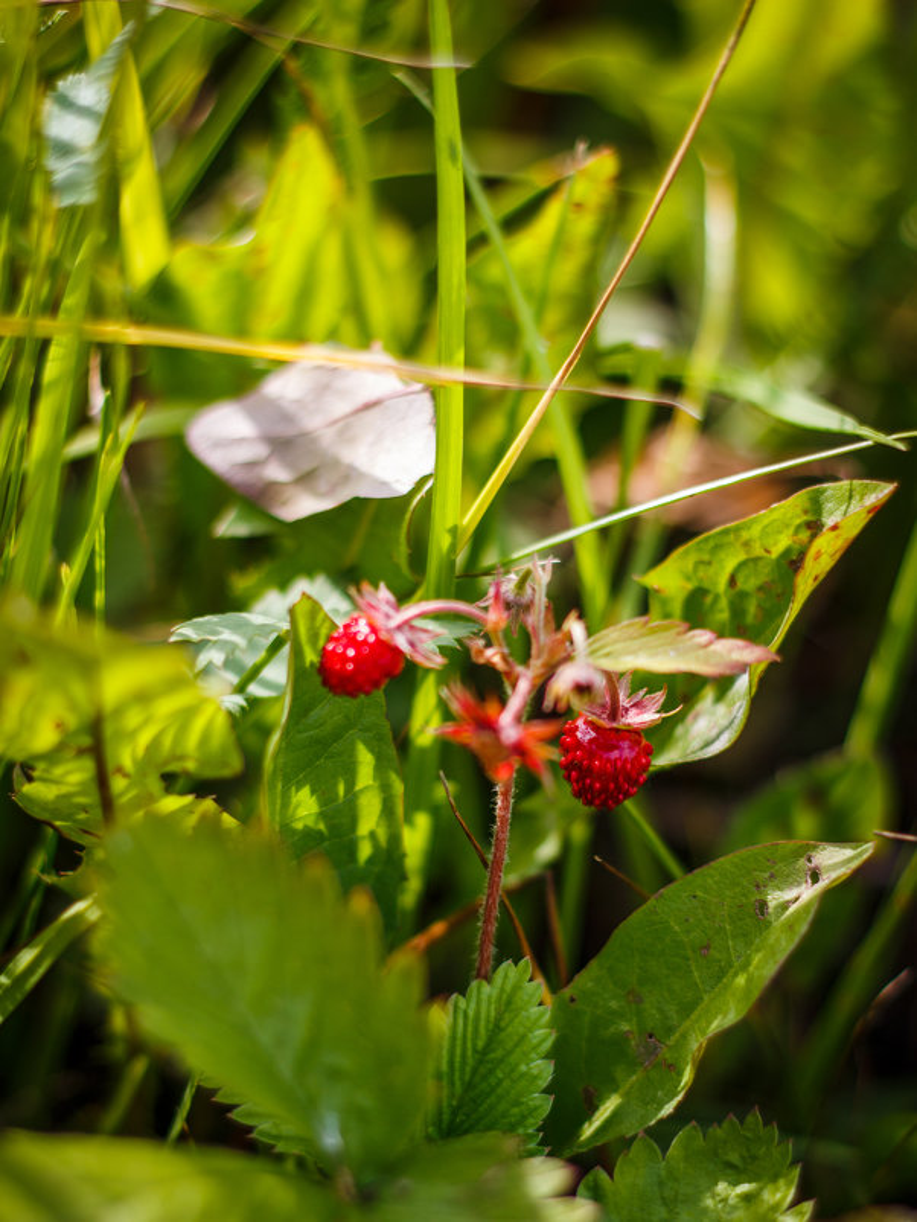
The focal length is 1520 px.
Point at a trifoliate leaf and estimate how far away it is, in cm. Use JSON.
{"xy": [270, 988], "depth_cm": 13.0}
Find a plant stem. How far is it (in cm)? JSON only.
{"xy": [495, 876], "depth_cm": 15.7}
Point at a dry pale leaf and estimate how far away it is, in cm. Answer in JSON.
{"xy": [317, 438], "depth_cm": 18.8}
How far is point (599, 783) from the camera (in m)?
0.15
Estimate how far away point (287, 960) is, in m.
0.13
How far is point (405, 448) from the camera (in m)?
0.18
